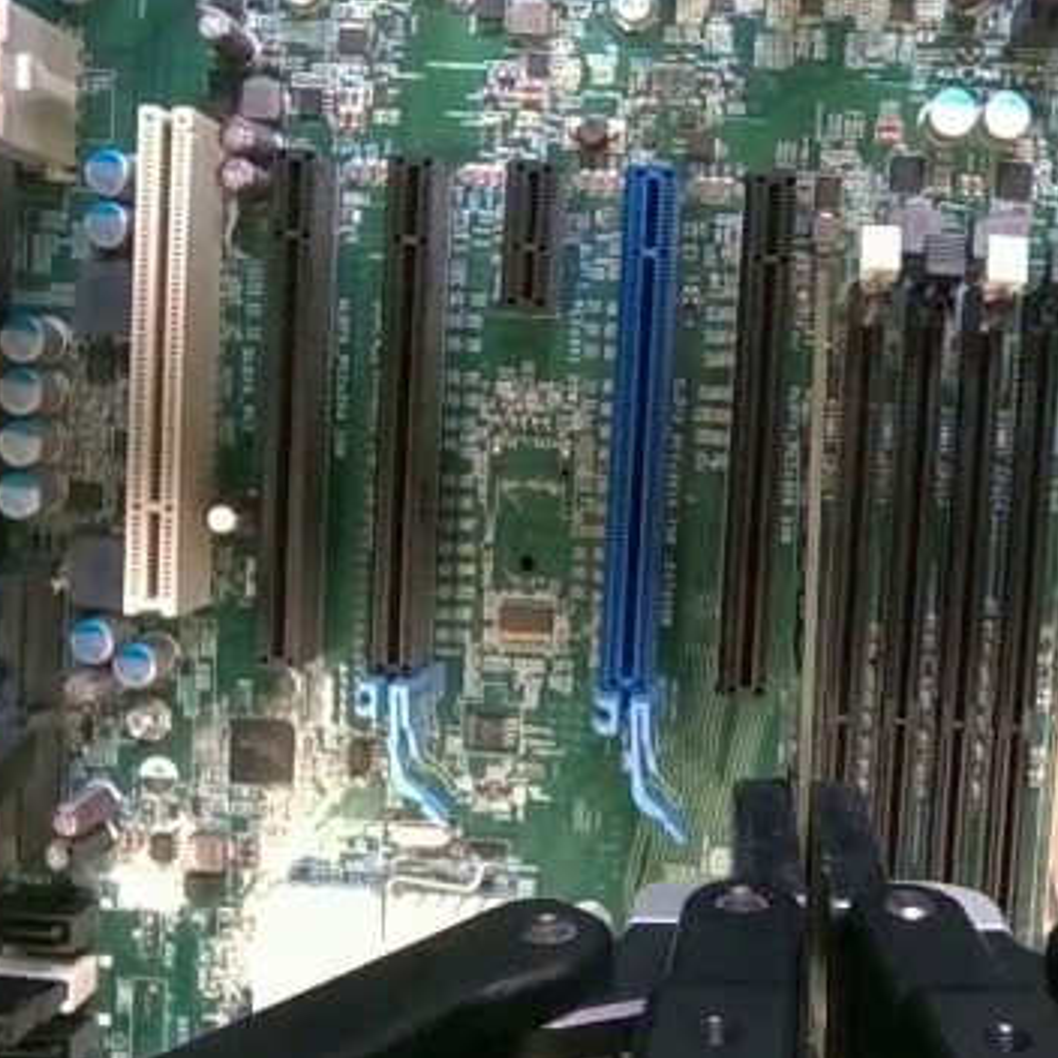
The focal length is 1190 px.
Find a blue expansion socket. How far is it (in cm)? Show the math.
Location: (629, 692)
Edges: (633, 167), (642, 810)
Size in the image = √((642 - 633)² + (810 - 167)²) = 643 px
Actual size ≈ 10.7 cm
Distance from the camera = focal length · actual size / size in the image = 1190 · 10.7 / 643 = 19.8 cm
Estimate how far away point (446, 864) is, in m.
0.216
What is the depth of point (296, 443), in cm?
20.0
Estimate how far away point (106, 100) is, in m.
0.207
